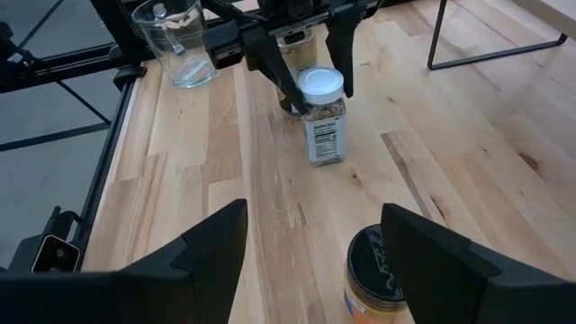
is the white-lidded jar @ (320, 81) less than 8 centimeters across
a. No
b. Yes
b
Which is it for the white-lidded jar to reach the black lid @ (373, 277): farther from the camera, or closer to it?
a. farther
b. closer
b
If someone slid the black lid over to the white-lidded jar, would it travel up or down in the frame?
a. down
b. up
b
